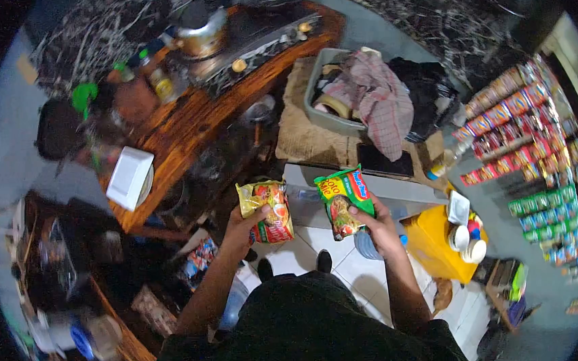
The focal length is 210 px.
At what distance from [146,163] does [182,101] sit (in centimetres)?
31.0

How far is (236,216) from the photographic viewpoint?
40.0 centimetres

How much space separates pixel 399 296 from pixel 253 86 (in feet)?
2.748

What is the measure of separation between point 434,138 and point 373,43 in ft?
2.268

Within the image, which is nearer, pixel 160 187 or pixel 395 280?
pixel 395 280

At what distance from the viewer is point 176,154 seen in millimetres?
672

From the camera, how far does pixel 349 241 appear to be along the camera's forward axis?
1.458 meters

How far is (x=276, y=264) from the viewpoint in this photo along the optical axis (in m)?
1.382

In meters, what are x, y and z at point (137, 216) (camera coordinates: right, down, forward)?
(-0.549, 0.126, 0.601)

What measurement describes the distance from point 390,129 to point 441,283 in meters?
1.778

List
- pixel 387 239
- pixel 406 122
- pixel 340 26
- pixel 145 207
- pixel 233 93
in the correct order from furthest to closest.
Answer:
pixel 340 26, pixel 233 93, pixel 145 207, pixel 406 122, pixel 387 239

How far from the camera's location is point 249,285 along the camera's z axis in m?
1.390

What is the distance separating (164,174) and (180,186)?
0.345 metres

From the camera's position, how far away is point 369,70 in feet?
1.377

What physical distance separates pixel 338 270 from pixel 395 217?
56.4 cm

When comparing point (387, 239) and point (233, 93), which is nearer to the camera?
point (387, 239)

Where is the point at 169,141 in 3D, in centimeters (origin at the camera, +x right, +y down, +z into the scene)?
(-45.3, -14.9, 68.6)

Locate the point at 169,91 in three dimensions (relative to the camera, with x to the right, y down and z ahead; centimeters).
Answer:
(-51.8, -38.8, 73.7)

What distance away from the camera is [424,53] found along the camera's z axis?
723mm

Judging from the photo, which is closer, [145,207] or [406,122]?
[406,122]

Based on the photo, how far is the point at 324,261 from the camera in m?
1.438

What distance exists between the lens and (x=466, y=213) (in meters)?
1.018

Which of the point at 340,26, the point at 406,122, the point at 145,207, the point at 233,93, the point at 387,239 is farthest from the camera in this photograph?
the point at 340,26
